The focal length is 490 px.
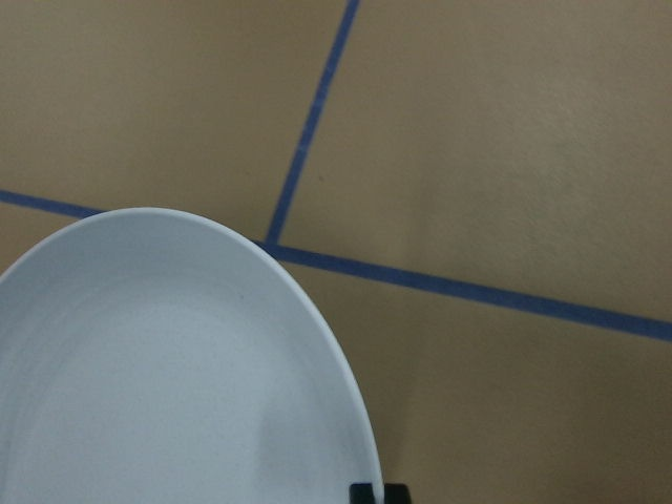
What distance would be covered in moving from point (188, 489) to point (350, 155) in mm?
223

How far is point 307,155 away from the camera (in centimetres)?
34.3

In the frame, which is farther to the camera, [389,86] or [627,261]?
[389,86]

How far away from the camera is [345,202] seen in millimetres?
322

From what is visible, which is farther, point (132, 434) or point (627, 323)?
point (627, 323)

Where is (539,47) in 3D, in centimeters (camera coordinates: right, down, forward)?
(13.7, -13.7, 32.9)

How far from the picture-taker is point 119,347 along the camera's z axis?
0.22 meters

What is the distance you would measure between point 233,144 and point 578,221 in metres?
0.24

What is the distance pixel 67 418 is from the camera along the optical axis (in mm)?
225

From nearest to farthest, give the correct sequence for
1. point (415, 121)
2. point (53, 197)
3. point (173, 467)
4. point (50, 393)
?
point (173, 467) → point (50, 393) → point (415, 121) → point (53, 197)

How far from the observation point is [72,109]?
417 mm

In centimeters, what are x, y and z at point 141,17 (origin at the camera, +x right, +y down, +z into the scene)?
(-17.7, -21.1, 43.7)

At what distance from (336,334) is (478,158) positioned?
0.471 ft

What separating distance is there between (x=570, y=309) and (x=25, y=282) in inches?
10.70

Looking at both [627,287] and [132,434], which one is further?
[627,287]

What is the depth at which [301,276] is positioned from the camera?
1.022 ft

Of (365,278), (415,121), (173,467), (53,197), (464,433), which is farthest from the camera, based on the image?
(53,197)

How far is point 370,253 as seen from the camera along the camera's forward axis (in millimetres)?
305

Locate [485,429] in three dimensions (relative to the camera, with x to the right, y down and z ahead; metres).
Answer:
(0.077, 0.093, 0.253)

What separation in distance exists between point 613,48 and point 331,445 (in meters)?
0.31

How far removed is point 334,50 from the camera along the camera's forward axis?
0.37 metres

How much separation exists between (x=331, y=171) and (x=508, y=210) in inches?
4.67

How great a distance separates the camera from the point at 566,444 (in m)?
0.24
